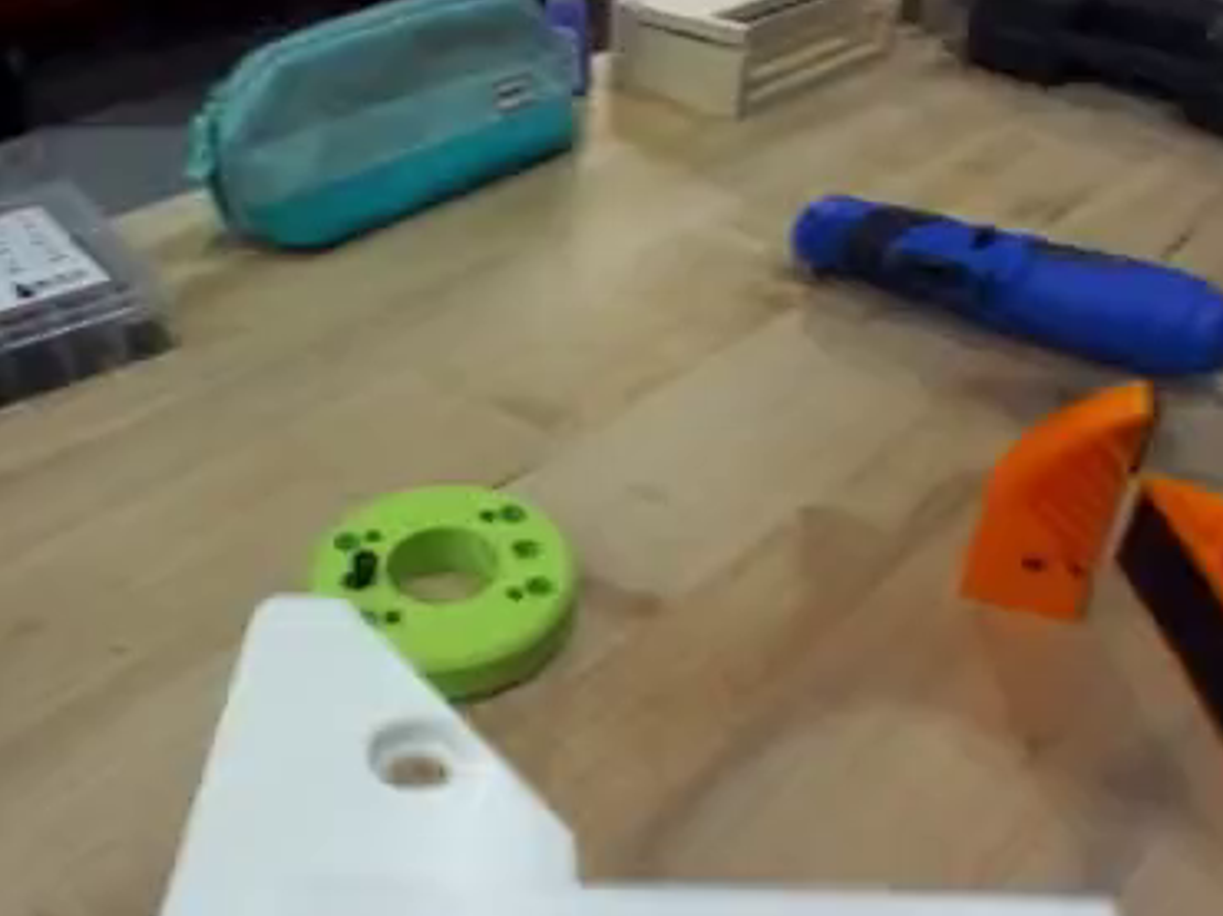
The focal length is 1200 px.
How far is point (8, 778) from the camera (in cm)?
35.6
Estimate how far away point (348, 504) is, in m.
0.460
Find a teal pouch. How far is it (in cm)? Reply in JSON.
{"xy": [408, 100], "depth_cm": 65.0}
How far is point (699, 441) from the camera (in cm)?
49.6
